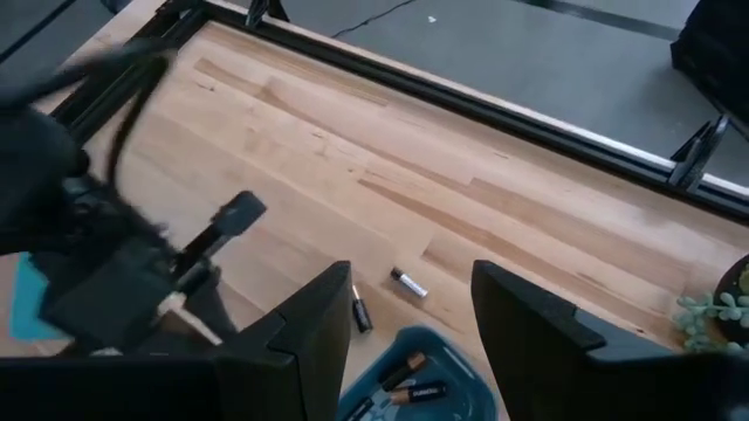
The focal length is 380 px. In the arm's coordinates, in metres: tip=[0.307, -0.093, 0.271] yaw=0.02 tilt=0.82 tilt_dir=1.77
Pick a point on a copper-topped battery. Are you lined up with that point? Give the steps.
Copper-topped battery: at (399, 373)
Going straight down, the gripper lands at: (447, 354)
Offset right in the picture: about -0.045 m
Offset up in the picture: about -0.013 m
Picture right, in the arm's axes = (cos(yaw), sin(yaw)) = (cos(0.02), sin(0.02)) = (1.000, 0.020)
Picture up, in the arm's axes = (-sin(yaw), cos(yaw)) = (-0.020, 1.000)
Move = offset right * picture right + offset up * picture up = -0.045 * (1.000, 0.020) + (-0.013) * (-0.020, 1.000) = (-0.045, -0.014) m
Target = tip + move = (0.307, -0.093) + (-0.045, -0.014) = (0.262, -0.107) m
Distance to move = sqrt((-0.045)^2 + (-0.014)^2) = 0.047 m
Lined up (within 0.02 m)? 0.047 >= 0.02, so no
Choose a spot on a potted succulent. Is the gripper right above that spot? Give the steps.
Potted succulent: at (719, 310)
Going straight down, the gripper lands at: (447, 354)
Offset right in the picture: about 0.220 m
Offset up in the picture: about 0.032 m
Picture right, in the arm's axes = (cos(yaw), sin(yaw)) = (cos(0.02), sin(0.02)) = (1.000, 0.020)
Picture up, in the arm's axes = (-sin(yaw), cos(yaw)) = (-0.020, 1.000)
Move = offset right * picture right + offset up * picture up = 0.220 * (1.000, 0.020) + 0.032 * (-0.020, 1.000) = (0.219, 0.036) m
Target = tip + move = (0.307, -0.093) + (0.219, 0.036) = (0.526, -0.057) m
Distance to move = sqrt(0.219^2 + 0.036^2) = 0.222 m
Lined up (within 0.02 m)? 0.222 >= 0.02, so no
